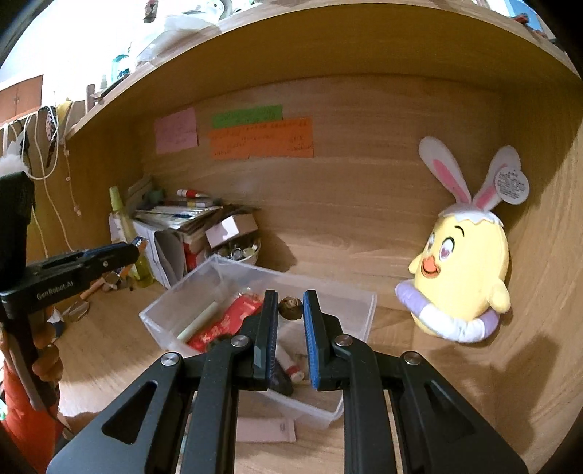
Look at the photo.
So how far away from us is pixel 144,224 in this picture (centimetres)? 35 cm.
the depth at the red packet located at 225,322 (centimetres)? 30 cm.
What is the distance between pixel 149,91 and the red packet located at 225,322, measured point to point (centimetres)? 34 cm.
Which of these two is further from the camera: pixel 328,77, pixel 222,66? Pixel 328,77.
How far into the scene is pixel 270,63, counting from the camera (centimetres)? 20 cm.
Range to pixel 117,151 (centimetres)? 41 cm.
